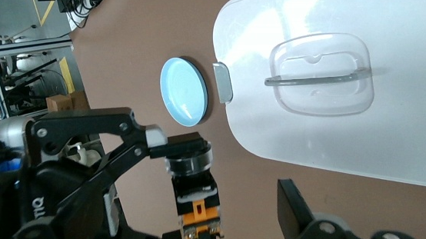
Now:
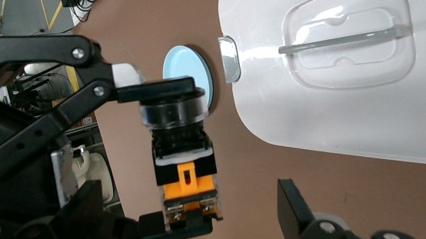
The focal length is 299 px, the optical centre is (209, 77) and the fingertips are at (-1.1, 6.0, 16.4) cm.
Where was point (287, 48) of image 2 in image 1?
[272, 82]
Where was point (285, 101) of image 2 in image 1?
[271, 122]
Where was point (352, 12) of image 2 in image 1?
[326, 53]
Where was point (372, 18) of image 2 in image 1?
[341, 61]
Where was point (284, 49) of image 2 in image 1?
[270, 82]
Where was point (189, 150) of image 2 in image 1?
[201, 190]
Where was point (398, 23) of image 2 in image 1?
[361, 66]
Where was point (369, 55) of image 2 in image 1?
[338, 90]
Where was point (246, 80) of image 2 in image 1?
[237, 101]
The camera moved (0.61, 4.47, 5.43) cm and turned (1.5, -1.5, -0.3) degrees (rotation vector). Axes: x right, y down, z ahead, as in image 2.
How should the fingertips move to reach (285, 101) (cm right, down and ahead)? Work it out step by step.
Same point in image 1: (271, 122)
Lens distortion: small
With the camera's turn undone = (271, 122) rotated by (-1.5, 1.5, 0.3) degrees = (279, 131)
Parallax in y = 131 − 101 = 30 px
Pixels from centre = 131 − 77 = 54 px
Depth = (focal length × move down − pixels from centre × move ahead) / parallax = (299 × 4.47 − 54 × 5.43) / 30 = (1336.53 − 293.22) / 30 = 1043.31 / 30 = 34.8 cm
Right of the camera = (x − centre x) × depth / focal length = (285 − 209) × 34.8 / 299 = 8.8 cm
Down from the camera = (y − centre y) × depth / focal length = (101 − 77) × 34.8 / 299 = 2.8 cm
Offset = (right, down, depth) − fingertips = (8.8, 2.8, 34.8) − (-1.1, 6.0, 16.4) = (9.9, -3.2, 18.4) cm
Between the fingers? no
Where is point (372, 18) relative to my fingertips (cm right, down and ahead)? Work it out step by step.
Same point in image 1: (341, 61)
Lens distortion: small
With the camera's turn undone = (341, 61) rotated by (-1.5, 1.5, 0.3) degrees = (350, 69)
Parallax in y = 69 − 18 = 51 px
Pixels from centre = 69 − 77 = -8 px
Depth = (focal length × move down − pixels from centre × move ahead) / parallax = (299 × 4.47 − (-8) × 5.43) / 51 = (1336.53 − (-43.44)) / 51 = 1379.97 / 51 = 27.1 cm
Right of the camera ≈ 15.0 cm
Down from the camera ≈ -5.4 cm
Offset = (right, down, depth) − fingertips = (15.0, -5.4, 27.1) − (-1.1, 6.0, 16.4) = (16.1, -11.4, 10.7) cm
Between the fingers? no
